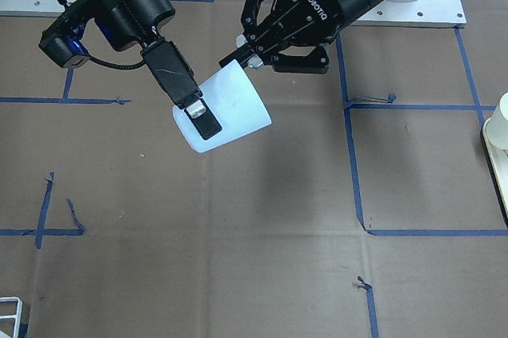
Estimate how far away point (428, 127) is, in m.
0.969
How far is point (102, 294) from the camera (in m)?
0.800
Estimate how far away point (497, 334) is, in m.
0.798
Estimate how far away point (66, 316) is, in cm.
78.3
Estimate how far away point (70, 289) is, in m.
0.801
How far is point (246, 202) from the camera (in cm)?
88.2
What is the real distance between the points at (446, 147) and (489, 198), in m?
0.109
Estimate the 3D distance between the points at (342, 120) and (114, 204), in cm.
41.1
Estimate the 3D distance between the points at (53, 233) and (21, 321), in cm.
13.3
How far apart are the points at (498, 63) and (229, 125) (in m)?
0.700
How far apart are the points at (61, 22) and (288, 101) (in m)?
0.512
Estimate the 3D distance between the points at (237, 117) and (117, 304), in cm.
38.7
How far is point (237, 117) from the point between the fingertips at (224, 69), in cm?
6.3
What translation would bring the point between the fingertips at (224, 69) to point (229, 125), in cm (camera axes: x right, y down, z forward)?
0.6, 6.1, -2.8
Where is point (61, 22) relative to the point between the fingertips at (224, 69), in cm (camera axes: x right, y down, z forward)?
-15.5, -3.7, -5.3
